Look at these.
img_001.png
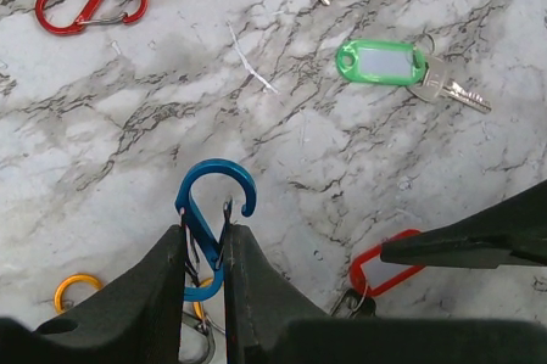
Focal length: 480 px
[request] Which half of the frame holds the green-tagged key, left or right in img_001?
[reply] right
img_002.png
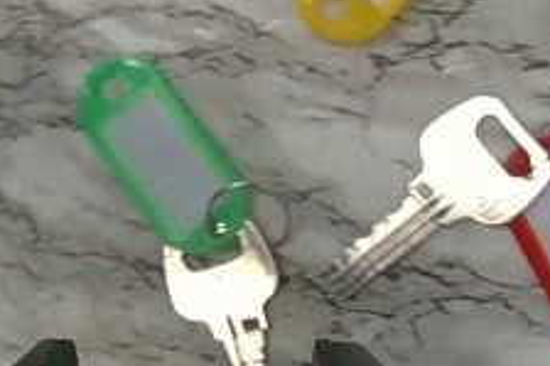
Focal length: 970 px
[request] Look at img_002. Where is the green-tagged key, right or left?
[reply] left
